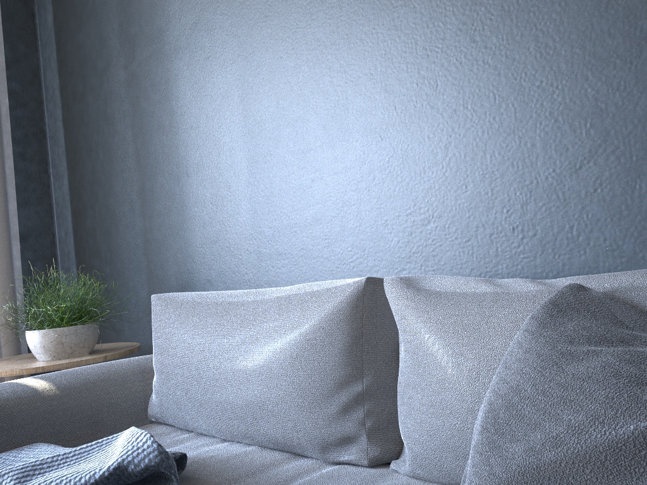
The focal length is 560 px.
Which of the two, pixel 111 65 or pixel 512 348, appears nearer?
pixel 512 348

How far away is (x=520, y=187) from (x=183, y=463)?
0.92 meters

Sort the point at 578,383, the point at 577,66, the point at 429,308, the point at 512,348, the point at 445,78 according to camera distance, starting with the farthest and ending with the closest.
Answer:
the point at 445,78 → the point at 577,66 → the point at 429,308 → the point at 512,348 → the point at 578,383

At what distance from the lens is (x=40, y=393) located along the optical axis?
4.99ft

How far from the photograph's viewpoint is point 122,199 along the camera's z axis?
7.95 feet

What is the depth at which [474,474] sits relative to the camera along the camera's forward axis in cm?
67

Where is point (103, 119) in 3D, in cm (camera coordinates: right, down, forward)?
(-98, -59, 251)

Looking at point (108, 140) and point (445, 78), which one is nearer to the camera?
point (445, 78)

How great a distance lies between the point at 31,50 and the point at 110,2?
0.78 metres

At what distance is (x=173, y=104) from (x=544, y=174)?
145 centimetres

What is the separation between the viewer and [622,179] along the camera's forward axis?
1.08 metres

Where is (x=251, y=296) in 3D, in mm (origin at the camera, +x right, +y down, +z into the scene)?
(-186, 116, 1440)

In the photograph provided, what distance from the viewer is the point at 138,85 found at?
229 cm

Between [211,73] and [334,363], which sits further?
[211,73]

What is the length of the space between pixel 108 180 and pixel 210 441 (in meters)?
1.51

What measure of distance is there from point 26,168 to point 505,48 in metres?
2.49

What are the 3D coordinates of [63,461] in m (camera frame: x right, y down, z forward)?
(-0.53, 0.43, 1.15)

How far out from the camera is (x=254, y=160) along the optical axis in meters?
1.82

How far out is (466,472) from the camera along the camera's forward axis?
755 millimetres

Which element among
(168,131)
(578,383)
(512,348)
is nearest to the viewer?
(578,383)

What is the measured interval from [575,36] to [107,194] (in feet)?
6.65

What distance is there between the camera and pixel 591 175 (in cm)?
112

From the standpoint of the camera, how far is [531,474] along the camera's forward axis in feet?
1.84
